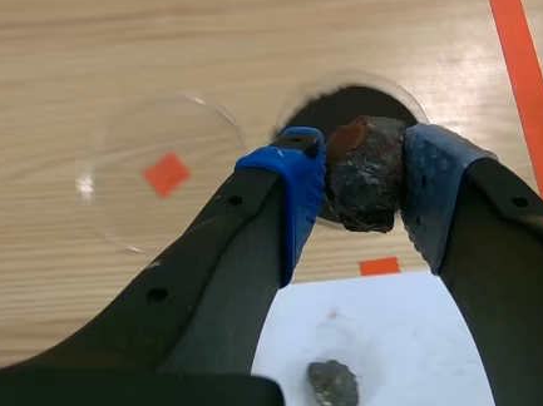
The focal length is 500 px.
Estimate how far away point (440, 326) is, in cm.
24.0
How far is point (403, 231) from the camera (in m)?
0.257
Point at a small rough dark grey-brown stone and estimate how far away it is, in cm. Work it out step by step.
Pixel: (334, 384)
Opposite edges: (317, 398), (356, 382)
Apparent size = √((356 - 317)² + (398 - 382)²) = 42 px
Physical size ≈ 1.9 cm
Distance = focal length × physical size / apparent size = 500 × 1.9 / 42 = 22.6 cm
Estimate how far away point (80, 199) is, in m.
0.263
